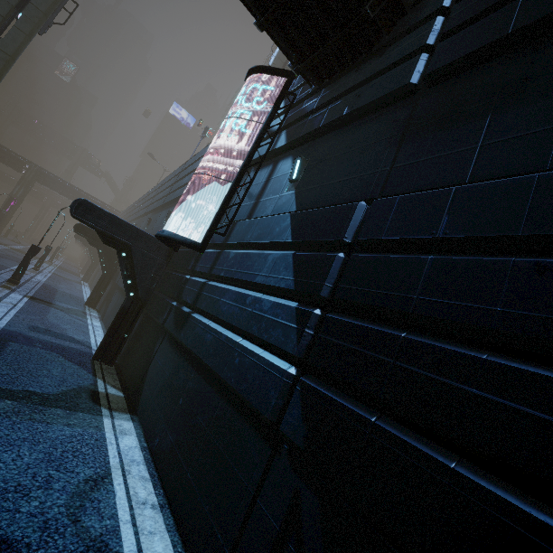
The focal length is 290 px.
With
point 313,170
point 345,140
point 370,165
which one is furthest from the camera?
point 313,170

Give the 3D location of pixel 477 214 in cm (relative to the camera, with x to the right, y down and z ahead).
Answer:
(215, -66, 308)

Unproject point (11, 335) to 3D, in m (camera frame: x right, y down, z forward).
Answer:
(-8.47, 1.89, 9.27)

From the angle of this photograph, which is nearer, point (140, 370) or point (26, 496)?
point (26, 496)

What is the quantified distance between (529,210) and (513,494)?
2.39 metres

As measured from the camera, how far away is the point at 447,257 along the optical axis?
122 inches

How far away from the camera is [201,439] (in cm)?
517

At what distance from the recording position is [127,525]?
4.27 m

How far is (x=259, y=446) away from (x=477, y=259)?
3.64 metres

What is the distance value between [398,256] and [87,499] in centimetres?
579

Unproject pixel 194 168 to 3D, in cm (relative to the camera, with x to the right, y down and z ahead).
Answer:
(-474, -627, 1687)

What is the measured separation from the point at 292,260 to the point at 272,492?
11.3ft

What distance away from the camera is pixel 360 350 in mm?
3363

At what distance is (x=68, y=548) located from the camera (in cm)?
356

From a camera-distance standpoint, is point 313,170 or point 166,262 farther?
point 166,262

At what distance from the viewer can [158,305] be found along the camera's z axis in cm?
992

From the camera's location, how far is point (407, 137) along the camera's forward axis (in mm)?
4805

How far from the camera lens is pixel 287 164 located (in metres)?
7.88

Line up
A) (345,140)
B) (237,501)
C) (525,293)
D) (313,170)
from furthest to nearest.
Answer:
(313,170) > (345,140) > (237,501) > (525,293)

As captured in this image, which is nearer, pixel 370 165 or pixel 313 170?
pixel 370 165

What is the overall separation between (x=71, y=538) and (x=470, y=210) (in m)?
6.30

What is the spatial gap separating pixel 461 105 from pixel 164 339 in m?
8.76

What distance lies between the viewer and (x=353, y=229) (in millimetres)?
4507
